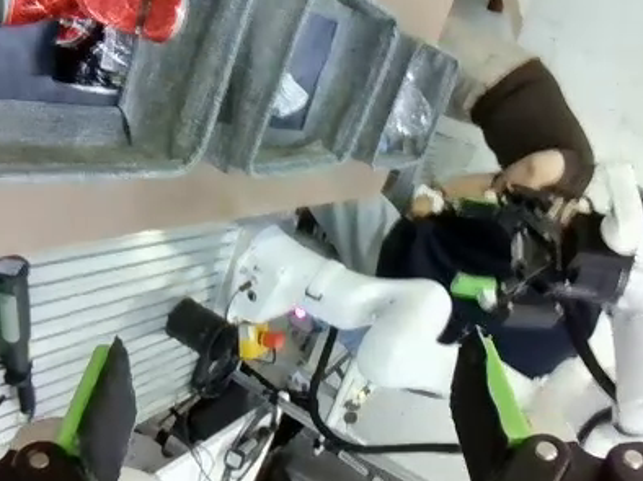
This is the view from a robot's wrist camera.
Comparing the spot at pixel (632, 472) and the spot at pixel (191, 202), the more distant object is the spot at pixel (191, 202).
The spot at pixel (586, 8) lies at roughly 325.7 centimeters from the camera.
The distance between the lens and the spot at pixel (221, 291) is 112.9 centimeters.
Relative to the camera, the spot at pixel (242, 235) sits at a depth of 111.1 centimeters.
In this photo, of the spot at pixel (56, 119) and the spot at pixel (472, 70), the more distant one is the spot at pixel (472, 70).
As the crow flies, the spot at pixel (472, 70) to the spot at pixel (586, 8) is 85.9 centimeters.
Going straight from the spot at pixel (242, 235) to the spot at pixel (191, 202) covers 45.1 centimeters.
